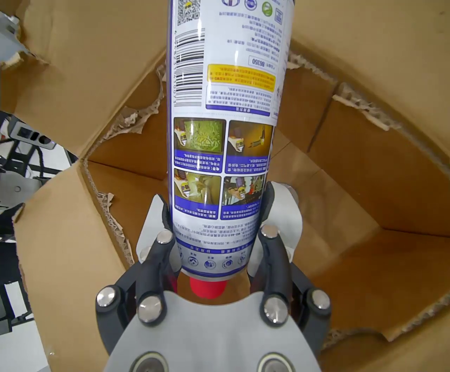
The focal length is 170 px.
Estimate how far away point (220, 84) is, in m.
0.07
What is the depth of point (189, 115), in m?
0.08
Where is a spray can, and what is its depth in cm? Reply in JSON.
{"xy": [225, 105], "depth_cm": 7.1}
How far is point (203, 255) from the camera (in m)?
0.10
